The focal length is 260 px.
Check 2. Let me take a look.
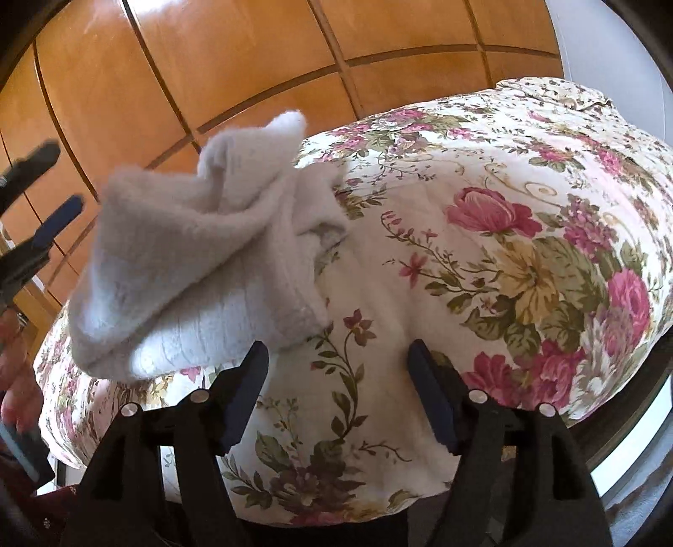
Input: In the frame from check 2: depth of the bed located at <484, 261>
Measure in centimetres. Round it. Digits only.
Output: 12
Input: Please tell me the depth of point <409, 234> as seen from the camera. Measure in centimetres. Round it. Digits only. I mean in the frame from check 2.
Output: 16
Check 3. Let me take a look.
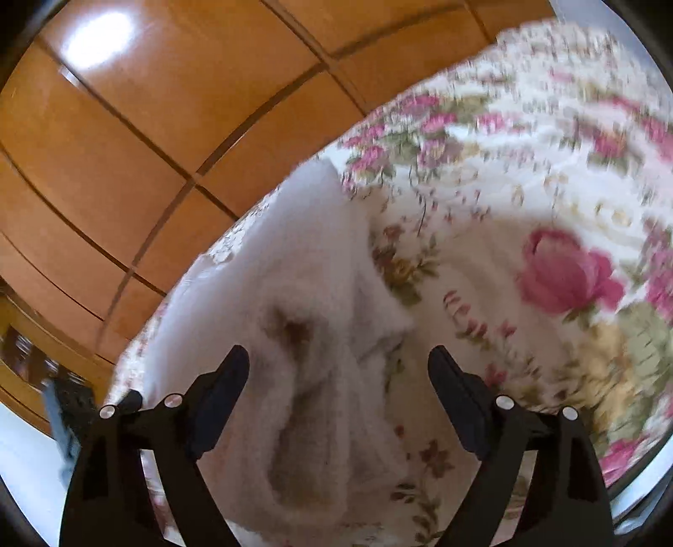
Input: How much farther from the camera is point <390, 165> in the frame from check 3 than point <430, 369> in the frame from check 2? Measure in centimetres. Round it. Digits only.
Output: 17
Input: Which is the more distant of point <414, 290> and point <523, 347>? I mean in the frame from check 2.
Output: point <414, 290>
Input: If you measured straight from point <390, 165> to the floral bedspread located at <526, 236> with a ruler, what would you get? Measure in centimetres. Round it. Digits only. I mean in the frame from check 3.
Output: 18
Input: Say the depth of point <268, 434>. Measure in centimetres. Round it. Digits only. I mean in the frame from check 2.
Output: 11
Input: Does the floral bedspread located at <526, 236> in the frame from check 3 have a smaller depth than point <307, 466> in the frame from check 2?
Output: No.
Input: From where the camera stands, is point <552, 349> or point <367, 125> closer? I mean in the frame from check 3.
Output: point <552, 349>
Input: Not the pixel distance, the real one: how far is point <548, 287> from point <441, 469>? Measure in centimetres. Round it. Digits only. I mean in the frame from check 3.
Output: 11
